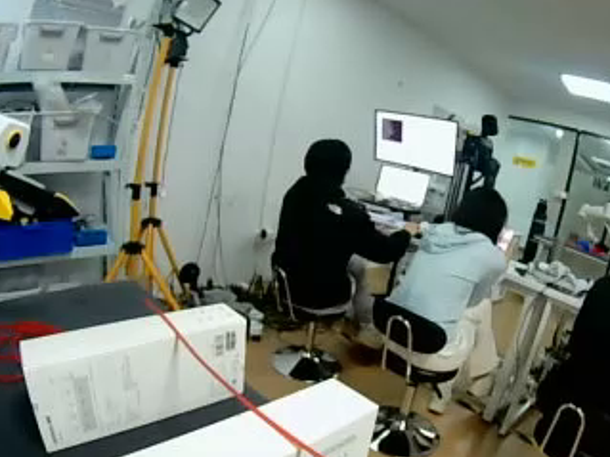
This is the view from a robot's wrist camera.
<question>what is distance of the spot at pixel (259, 115) to the camera
Roughly is fine.</question>
<answer>2.9 metres.</answer>
<question>distance camera the spot at pixel (94, 125)
Roughly is fine.</question>
<answer>2.0 metres.</answer>
<question>What distance separates the spot at pixel (565, 140) from the camera? Roughly is fine.</question>
<answer>4.9 metres.</answer>
<question>Any idea how far the spot at pixel (565, 140) is from the spot at pixel (456, 412)? Roughly is fine.</question>
<answer>4.8 metres.</answer>
<question>What is the depth value of the spot at pixel (456, 412)? Roughly is fine.</question>
<answer>1.8 metres.</answer>
<question>Depth estimate for the spot at pixel (71, 239), please. Roughly is fine.</question>
<answer>1.7 metres.</answer>
<question>Give me the depth of the spot at pixel (102, 324). Roughly is fine.</question>
<answer>0.6 metres.</answer>
<question>Depth to the spot at pixel (436, 337), please. Roughly is fine.</question>
<answer>1.2 metres.</answer>
